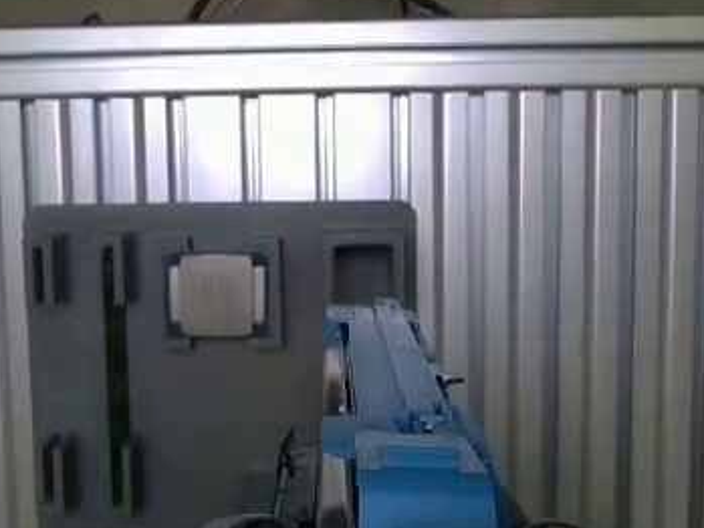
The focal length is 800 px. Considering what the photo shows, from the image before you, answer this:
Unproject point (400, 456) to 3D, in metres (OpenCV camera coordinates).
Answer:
(0.007, 0.029, 0.123)

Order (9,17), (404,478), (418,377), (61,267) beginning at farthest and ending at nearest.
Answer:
(9,17) → (61,267) → (418,377) → (404,478)

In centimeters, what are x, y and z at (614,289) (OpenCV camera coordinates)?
(13.9, 1.3, 43.0)

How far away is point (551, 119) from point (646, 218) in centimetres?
7.3

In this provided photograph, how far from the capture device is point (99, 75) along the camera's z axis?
0.411 meters

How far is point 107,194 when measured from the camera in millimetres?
418

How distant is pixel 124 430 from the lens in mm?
418

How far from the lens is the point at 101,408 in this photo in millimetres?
420

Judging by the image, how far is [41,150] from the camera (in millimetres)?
415

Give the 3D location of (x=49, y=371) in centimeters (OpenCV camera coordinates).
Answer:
(-16.0, 5.7, 41.8)

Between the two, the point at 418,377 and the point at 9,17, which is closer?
the point at 418,377

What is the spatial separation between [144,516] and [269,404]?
0.303 feet

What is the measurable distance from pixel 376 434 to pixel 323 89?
30.7 cm

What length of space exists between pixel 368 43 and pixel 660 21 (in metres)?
0.153

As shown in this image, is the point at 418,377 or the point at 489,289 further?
the point at 489,289

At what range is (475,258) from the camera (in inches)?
16.86

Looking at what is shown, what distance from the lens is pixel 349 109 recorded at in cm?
41.8

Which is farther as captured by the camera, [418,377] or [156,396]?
[156,396]

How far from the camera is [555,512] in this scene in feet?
1.436

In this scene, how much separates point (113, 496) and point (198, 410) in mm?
62

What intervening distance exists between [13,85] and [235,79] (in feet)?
0.386

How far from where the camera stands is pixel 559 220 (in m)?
0.428

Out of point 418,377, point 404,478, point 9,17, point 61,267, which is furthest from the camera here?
point 9,17
